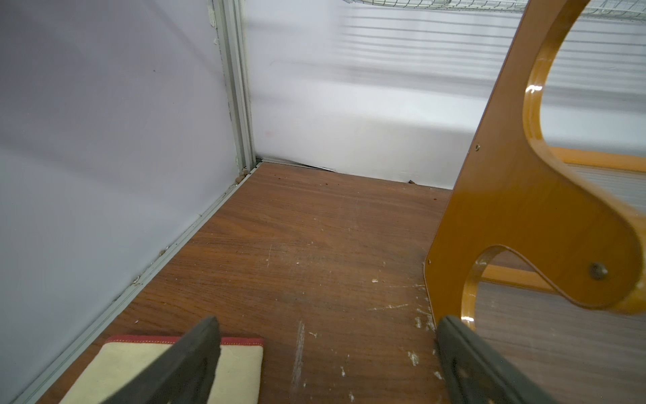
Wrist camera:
[request] how much to nudge the hand left or right for the pale cloth @ (241, 363)
a: left 2.7 in
b: right 2.7 in
[reply] a
[request] How much further along its pointing direction must the tool tip go to reach the level of the pale cloth @ (241, 363)?
a: 1.1 in
b: 1.9 in
[reply] b
